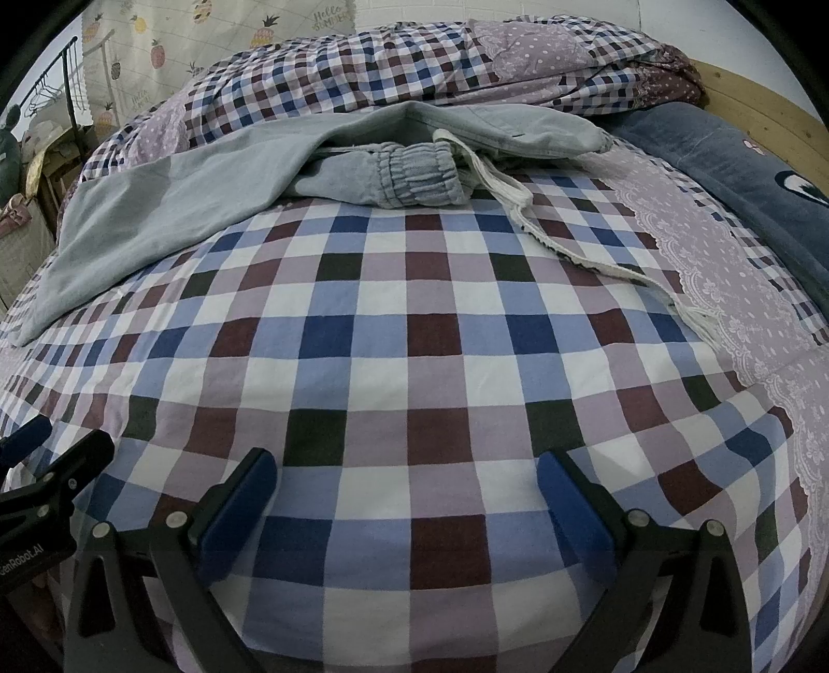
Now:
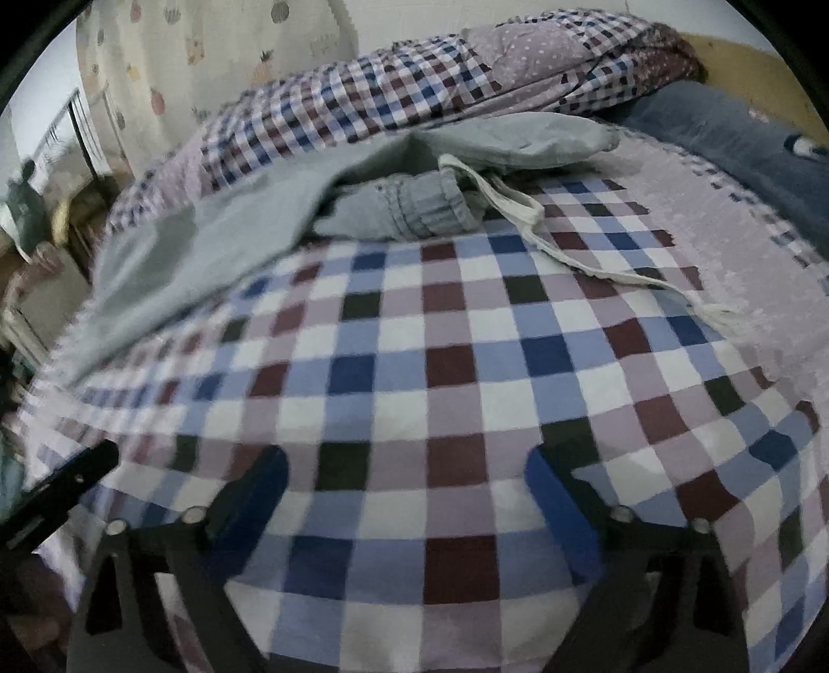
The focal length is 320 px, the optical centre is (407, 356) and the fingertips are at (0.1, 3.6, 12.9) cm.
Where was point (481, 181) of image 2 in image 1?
[475, 158]
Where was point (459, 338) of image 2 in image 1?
[443, 308]
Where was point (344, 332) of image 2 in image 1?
[321, 292]
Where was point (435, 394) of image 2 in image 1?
[417, 363]
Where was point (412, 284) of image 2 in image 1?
[395, 251]
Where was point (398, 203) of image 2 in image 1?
[389, 168]
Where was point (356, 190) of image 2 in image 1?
[345, 152]
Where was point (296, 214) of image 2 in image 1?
[278, 172]
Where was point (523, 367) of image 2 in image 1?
[508, 344]
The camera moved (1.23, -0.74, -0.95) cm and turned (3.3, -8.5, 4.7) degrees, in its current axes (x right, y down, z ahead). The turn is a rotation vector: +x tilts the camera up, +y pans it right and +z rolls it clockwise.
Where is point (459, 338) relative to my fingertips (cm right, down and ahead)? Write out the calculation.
In image 1: (443, 308)
Lens distortion: small
Without the rotation = (443, 308) rotated by (-3.3, 8.5, -4.7) degrees = (488, 321)
Shift in x = 488 - 459 = 29 px
Pixels from centre = 488 - 407 = 81 px
Depth = (focal length × move right - pixels from centre × move ahead) / shift = (320 × 1.23 - 81 × (-0.95)) / 29 = (393.6 - (-76.95)) / 29 = 470.55 / 29 = 16.2 cm
Right of the camera = (x - centre x) × depth / focal length = (459 - 407) × 16.2 / 320 = 2.6 cm
Down from the camera = (y - centre y) × depth / focal length = (338 - 356) × 16.2 / 320 = -0.9 cm
Offset = (right, down, depth) - fingertips = (2.6, -0.9, 16.2) - (0.1, 3.6, 12.9) = (2.5, -4.5, 3.3) cm
If I closed now, would that point be between the fingertips? no
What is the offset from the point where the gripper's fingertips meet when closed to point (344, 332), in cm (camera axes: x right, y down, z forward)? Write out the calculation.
In image 1: (321, 292)
Lens distortion: too large to triangulate
Depth by eye ≈ 17.5 cm
Right of the camera = (x - centre x) × depth / focal length = (344 - 407) × 17.5 / 320 = -3.4 cm
Down from the camera = (y - centre y) × depth / focal length = (332 - 356) × 17.5 / 320 = -1.3 cm
Offset = (right, down, depth) - fingertips = (-3.4, -1.3, 17.5) - (0.1, 3.6, 12.9) = (-3.5, -4.9, 4.6) cm
If I closed now, would that point be between the fingertips? no
